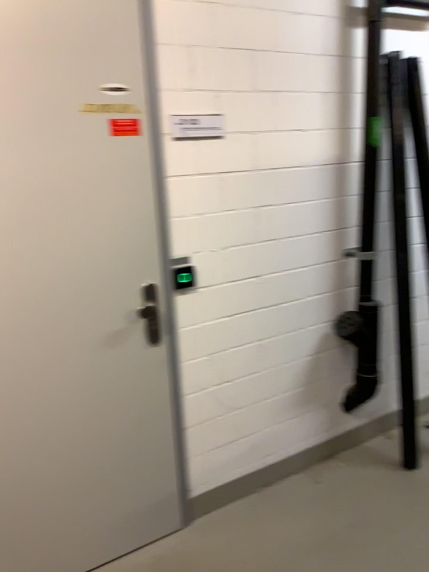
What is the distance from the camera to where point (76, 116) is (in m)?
1.53

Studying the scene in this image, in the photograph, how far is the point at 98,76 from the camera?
5.06 feet

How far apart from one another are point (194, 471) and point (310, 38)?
1.87 meters

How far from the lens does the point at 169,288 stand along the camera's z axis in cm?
183

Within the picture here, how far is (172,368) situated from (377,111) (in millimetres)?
1428

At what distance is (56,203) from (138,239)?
311mm

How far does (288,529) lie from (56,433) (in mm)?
1072

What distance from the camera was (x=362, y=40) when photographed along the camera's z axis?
2029mm

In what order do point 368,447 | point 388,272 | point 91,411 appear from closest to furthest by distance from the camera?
point 91,411, point 388,272, point 368,447

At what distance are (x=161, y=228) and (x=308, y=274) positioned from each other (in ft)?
2.50

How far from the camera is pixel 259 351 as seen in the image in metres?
2.11

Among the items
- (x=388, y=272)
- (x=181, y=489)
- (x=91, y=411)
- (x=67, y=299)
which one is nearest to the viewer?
(x=67, y=299)

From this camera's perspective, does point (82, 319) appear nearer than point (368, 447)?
Yes

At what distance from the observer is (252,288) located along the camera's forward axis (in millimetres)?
2027

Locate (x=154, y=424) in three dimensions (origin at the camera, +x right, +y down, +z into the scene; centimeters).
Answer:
(-24, 58, 190)

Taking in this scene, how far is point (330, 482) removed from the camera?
2.30 meters

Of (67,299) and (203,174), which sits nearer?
(67,299)

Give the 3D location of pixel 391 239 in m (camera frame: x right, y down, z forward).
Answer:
(0.82, -0.19, 2.20)

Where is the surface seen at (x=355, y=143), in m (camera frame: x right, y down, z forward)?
(0.64, -0.61, 2.14)

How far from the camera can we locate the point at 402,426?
7.58ft

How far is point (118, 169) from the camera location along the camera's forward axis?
1633mm

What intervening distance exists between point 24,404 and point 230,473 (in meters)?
1.01

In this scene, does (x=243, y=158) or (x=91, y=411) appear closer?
(x=91, y=411)
